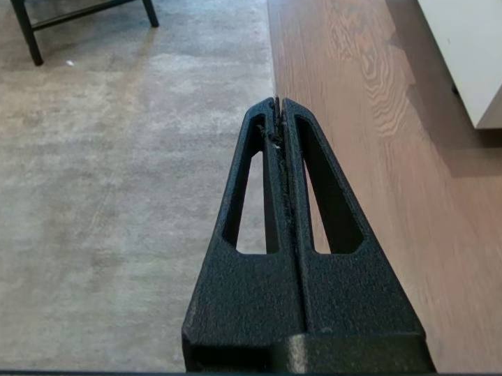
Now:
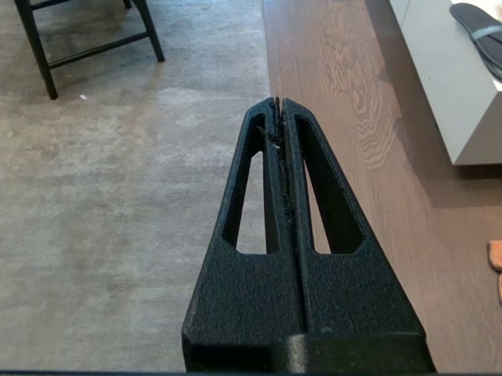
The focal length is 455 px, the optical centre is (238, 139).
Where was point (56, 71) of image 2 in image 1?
[42, 36]
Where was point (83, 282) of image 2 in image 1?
[65, 257]
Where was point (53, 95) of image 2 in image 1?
[38, 61]
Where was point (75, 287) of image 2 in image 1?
[55, 261]
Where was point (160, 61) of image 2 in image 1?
[154, 26]
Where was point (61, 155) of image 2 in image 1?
[45, 122]
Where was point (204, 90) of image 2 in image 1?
[201, 55]
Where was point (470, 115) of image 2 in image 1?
[497, 69]
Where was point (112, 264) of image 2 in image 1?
[97, 238]
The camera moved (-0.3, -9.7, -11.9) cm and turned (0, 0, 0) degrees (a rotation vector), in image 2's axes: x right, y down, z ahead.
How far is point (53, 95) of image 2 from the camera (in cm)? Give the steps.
Match in image 1: (38, 61)
Lens distortion: small
With the camera's turn undone = (38, 61) rotated by (0, 0, 0) degrees = (38, 61)
Shift in y = 61 − 95 = -34 px
Pixels from centre = 61 − 139 = -78 px
Depth = (focal length × move down − pixels from centre × move ahead) ÷ shift = (455 × (-9.7) − (-78) × (-11.9)) ÷ (-34) = (-4413.5 − 928.2) ÷ (-34) = -5341.7 ÷ (-34) = 157.1 cm
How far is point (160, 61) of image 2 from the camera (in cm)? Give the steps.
Match in image 1: (154, 26)
Lens distortion: small
With the camera's turn undone = (154, 26) rotated by (0, 0, 0) degrees = (154, 26)
Shift in y = 26 − 61 = -35 px
Pixels from centre = 26 − 139 = -113 px
Depth = (focal length × move down − pixels from centre × move ahead) ÷ shift = (455 × (-9.7) − (-113) × (-11.9)) ÷ (-35) = (-4413.5 − 1344.7) ÷ (-35) = -5758.2 ÷ (-35) = 164.5 cm
